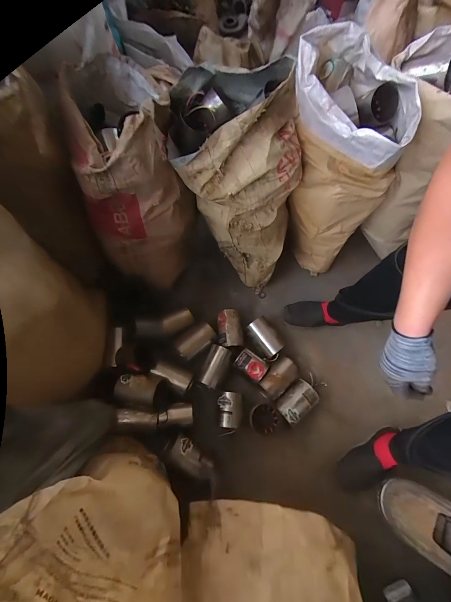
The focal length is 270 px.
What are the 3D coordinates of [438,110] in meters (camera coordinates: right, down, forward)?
(0.533, -0.476, 0.680)

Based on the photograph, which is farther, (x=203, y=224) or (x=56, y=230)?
(x=203, y=224)

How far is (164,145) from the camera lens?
0.648 m

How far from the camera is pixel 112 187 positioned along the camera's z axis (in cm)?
64.3

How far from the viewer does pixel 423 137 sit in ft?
2.369

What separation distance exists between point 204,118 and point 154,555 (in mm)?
956

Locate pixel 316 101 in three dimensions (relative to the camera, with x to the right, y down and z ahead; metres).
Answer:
(0.219, -0.480, 0.654)

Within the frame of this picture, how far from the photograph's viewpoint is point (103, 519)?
16.81 inches

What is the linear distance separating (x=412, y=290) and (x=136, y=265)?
779mm

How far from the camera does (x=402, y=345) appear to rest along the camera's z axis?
1.453 feet

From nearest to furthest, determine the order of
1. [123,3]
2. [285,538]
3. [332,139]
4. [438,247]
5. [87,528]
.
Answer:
[438,247], [87,528], [285,538], [332,139], [123,3]

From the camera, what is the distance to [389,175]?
0.735m

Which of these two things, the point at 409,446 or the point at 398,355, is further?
the point at 409,446

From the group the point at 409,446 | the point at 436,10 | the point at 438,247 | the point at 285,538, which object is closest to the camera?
the point at 438,247

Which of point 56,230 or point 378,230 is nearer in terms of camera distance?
point 56,230

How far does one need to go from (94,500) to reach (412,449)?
0.777 metres

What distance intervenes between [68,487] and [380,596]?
908 mm

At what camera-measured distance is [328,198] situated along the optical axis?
2.737 feet

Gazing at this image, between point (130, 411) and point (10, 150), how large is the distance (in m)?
0.711

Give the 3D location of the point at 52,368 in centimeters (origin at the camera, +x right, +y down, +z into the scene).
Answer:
(-43.4, 17.0, 68.2)

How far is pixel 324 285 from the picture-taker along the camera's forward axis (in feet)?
3.672

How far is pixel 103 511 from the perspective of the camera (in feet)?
1.415

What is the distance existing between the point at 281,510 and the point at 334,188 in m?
0.861
